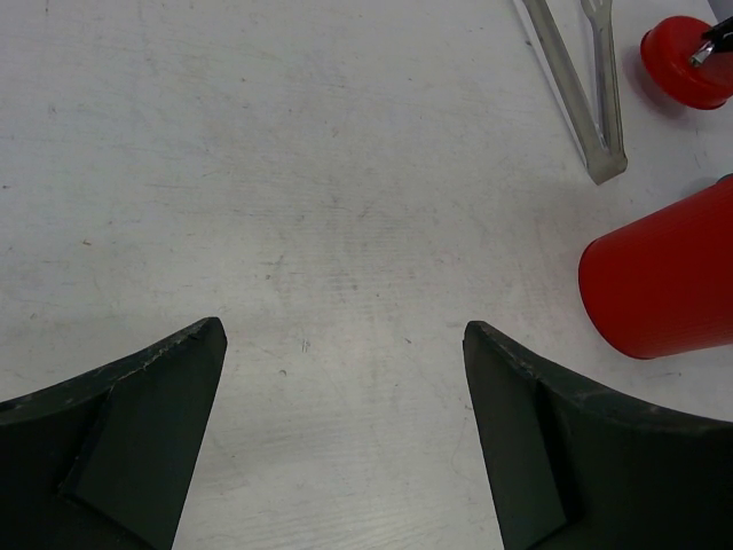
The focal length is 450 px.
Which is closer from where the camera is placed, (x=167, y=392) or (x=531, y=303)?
(x=167, y=392)

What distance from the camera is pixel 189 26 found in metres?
0.30

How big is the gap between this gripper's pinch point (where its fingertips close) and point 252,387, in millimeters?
111

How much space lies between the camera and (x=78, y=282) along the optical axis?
0.22m

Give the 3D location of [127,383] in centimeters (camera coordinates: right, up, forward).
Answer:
(-4.6, -2.1, 9.0)

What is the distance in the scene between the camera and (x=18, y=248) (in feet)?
0.72

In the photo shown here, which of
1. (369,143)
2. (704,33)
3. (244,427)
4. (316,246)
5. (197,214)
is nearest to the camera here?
(244,427)

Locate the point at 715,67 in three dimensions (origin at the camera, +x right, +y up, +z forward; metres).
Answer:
(0.357, 0.212, 0.444)

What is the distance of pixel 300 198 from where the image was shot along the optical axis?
0.29 m

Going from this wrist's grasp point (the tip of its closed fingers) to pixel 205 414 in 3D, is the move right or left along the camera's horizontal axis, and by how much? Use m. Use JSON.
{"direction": "left", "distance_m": 0.040}

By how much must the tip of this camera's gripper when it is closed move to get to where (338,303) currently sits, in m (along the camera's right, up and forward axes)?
(-0.006, 0.002, 0.124)

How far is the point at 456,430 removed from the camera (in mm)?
275

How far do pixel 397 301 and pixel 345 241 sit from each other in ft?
0.17

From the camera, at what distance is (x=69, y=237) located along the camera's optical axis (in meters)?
0.23

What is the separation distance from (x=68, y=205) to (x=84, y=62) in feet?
0.31

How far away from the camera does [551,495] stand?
8.1 centimetres

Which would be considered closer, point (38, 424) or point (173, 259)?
point (38, 424)

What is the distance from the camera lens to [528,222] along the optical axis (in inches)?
13.99

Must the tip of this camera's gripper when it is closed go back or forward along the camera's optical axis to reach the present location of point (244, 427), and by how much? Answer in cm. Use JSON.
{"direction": "forward", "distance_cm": 8.2}

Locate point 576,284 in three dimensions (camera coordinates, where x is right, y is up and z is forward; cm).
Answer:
(17.3, -0.4, 35.3)

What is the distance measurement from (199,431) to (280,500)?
11.9 centimetres

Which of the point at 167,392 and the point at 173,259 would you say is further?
the point at 173,259

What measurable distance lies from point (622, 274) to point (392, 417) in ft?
0.61

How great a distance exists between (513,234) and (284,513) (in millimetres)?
250

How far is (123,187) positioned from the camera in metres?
0.25

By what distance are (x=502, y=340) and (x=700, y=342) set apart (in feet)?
0.84

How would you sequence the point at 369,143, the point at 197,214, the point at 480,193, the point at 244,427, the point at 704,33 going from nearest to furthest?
the point at 244,427
the point at 197,214
the point at 369,143
the point at 480,193
the point at 704,33
